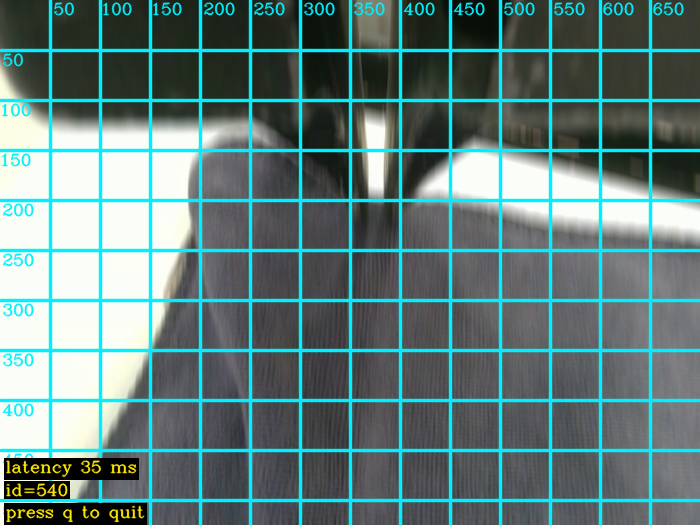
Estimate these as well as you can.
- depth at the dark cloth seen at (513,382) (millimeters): 128
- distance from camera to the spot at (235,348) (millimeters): 116
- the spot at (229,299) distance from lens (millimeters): 121
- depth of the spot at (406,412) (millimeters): 120
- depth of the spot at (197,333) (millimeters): 125
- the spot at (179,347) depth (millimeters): 123
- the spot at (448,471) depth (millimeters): 114
